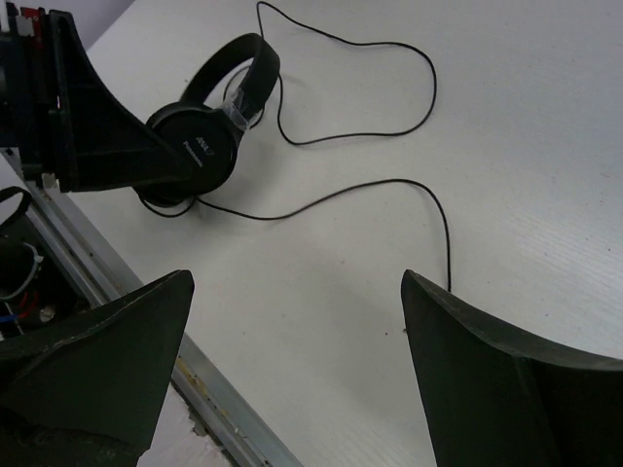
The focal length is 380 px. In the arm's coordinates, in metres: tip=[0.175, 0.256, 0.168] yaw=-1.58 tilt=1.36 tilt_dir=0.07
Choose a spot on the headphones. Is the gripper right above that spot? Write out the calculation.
Headphones: at (204, 135)
Spot straight below the gripper: (373, 351)
Error right in the picture ~ -0.104 m
Error up in the picture ~ 0.153 m
Picture right, in the arm's axes = (cos(yaw), sin(yaw)) = (cos(-1.58), sin(-1.58)) = (-0.009, -1.000)
Picture up, in the arm's axes = (-sin(yaw), cos(yaw)) = (1.000, -0.009)
Move = error right * picture right + error up * picture up = -0.104 * (-0.009, -1.000) + 0.153 * (1.000, -0.009) = (0.154, 0.103) m
New position = tip + move = (0.175, 0.256) + (0.154, 0.103) = (0.329, 0.359) m
Length of the move = sqrt(0.154**2 + 0.103**2) = 0.185 m
Lined up (within 0.02 m)? 0.185 >= 0.02, so no
